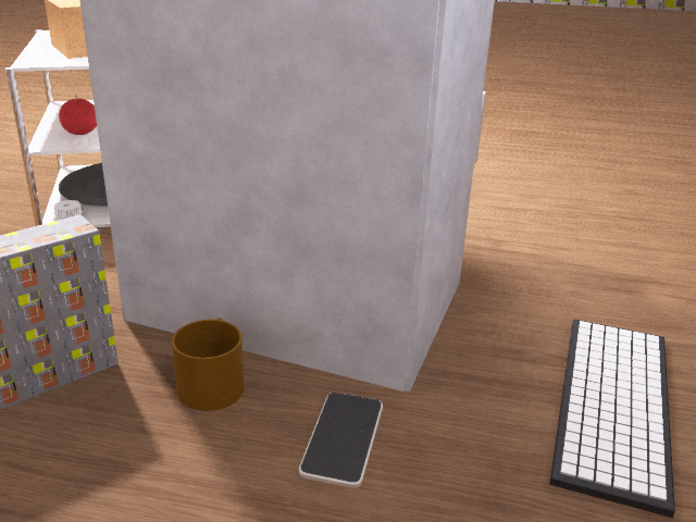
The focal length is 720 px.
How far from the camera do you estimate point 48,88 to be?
155.9 cm

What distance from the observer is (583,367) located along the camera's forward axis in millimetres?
1020

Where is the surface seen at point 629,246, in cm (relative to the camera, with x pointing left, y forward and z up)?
(-52.9, 139.3, 2.8)

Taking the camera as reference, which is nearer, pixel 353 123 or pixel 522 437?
pixel 353 123

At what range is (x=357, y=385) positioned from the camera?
990 mm

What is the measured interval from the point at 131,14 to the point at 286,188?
283 mm

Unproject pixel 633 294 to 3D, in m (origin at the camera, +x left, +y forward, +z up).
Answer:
(-0.476, 1.235, -0.056)

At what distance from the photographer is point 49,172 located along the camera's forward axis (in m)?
1.63

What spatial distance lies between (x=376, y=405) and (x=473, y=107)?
439 mm

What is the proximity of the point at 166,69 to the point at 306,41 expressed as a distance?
193 mm

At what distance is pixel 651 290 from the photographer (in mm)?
1247

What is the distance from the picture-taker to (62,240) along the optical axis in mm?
883

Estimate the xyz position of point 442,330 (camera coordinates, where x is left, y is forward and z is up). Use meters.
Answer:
(-0.144, 1.118, -0.106)

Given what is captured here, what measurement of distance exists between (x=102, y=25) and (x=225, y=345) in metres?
0.44

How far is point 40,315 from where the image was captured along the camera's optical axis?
90.3 cm

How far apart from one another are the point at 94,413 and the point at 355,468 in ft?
1.14

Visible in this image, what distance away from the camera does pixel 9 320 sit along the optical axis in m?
0.88

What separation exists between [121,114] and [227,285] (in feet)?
0.89

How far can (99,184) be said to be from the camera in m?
1.55

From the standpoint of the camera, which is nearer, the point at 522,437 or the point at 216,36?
the point at 216,36
